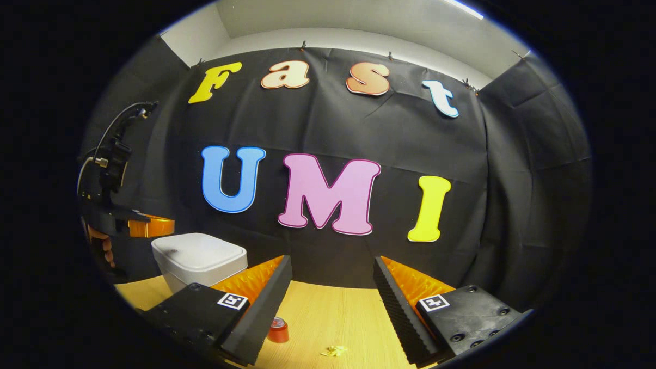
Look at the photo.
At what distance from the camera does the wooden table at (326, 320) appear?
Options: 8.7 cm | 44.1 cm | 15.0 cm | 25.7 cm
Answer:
44.1 cm
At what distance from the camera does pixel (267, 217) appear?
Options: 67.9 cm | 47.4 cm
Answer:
67.9 cm
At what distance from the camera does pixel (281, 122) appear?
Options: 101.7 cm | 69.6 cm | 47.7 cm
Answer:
69.6 cm
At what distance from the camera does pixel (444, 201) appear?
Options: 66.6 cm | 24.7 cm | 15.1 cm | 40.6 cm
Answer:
66.6 cm
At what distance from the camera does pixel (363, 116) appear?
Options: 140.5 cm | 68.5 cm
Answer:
68.5 cm
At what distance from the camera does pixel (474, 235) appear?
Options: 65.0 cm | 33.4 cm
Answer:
65.0 cm
